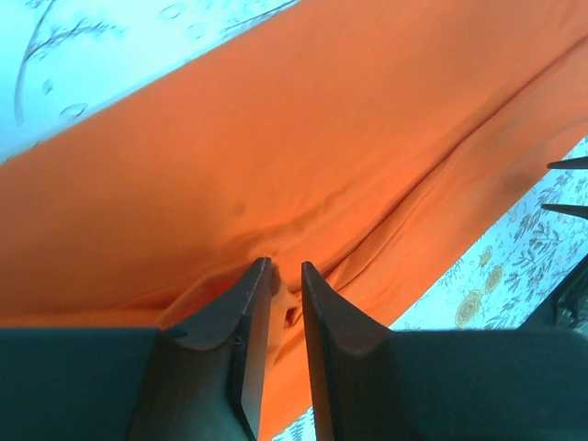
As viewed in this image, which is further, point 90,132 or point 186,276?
point 186,276

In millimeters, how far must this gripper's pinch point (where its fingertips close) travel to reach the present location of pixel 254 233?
46

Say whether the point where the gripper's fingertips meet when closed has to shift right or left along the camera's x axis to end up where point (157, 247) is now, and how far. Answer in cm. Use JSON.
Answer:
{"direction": "left", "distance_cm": 5.9}

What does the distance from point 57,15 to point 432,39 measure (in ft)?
0.639

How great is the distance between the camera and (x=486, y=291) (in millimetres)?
356

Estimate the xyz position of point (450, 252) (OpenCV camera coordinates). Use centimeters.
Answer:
(13.2, 2.3, 28.9)

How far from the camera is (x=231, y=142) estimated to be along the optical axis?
0.171m

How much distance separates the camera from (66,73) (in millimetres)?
133

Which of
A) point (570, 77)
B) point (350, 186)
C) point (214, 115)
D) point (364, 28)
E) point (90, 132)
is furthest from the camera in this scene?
point (570, 77)

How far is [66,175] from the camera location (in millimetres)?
141

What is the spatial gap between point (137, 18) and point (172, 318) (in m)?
0.129

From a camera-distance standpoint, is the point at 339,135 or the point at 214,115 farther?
the point at 339,135

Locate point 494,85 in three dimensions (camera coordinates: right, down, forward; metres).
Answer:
(0.151, -0.100, 0.258)

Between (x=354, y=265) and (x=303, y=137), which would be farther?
(x=354, y=265)

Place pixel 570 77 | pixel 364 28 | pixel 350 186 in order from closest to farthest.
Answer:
pixel 364 28, pixel 350 186, pixel 570 77

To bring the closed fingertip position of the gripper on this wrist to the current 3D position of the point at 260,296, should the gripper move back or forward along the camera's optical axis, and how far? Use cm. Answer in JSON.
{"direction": "back", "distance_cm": 4.4}

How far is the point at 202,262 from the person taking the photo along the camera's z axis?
18.0 centimetres

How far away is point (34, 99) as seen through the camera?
0.130m

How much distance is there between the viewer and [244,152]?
0.576ft

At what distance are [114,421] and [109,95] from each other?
0.469 ft

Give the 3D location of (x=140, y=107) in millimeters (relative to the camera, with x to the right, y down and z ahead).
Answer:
(-60, -48, 147)

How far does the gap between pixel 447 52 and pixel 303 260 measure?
159 millimetres

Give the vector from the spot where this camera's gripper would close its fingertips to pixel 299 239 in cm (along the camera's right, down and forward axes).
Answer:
(0.8, -0.9, 5.5)

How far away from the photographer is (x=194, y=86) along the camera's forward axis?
15.5cm

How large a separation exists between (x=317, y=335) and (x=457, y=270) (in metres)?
0.284

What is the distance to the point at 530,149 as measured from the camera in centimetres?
31.1
